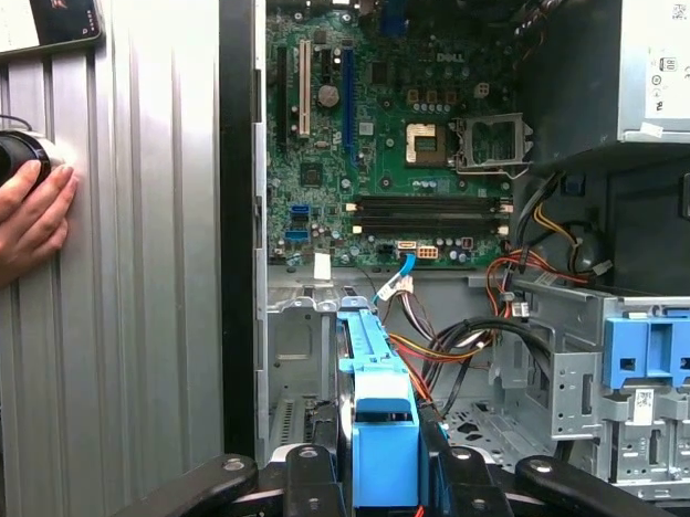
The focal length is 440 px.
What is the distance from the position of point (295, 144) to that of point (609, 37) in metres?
0.26

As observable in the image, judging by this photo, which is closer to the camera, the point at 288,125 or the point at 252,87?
the point at 252,87

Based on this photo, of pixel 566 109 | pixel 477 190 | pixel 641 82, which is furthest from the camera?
pixel 477 190

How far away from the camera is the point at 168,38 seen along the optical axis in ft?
1.38

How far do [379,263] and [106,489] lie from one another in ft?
1.18

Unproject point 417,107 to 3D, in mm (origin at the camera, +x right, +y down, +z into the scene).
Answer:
(69, -144, 417)

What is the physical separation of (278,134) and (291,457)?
1.146 ft

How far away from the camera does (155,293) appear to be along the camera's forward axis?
0.43 metres

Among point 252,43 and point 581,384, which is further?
point 581,384

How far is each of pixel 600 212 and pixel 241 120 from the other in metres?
0.38

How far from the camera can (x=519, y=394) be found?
1.366ft

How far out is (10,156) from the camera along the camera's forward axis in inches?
14.57

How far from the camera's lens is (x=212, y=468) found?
0.10 meters

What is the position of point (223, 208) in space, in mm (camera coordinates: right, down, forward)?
(-72, -30, 260)

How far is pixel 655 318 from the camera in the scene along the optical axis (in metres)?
0.29

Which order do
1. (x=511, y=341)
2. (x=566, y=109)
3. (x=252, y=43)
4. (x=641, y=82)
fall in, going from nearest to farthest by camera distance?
(x=252, y=43)
(x=641, y=82)
(x=566, y=109)
(x=511, y=341)

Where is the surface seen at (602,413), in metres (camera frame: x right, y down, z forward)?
(0.177, 0.107, 0.296)

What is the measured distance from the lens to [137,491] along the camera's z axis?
1.446 feet

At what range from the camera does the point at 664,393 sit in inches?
11.72

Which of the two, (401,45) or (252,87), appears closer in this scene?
(252,87)

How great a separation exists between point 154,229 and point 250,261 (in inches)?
8.37

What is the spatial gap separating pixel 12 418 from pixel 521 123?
568 millimetres

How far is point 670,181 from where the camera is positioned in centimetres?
36.2
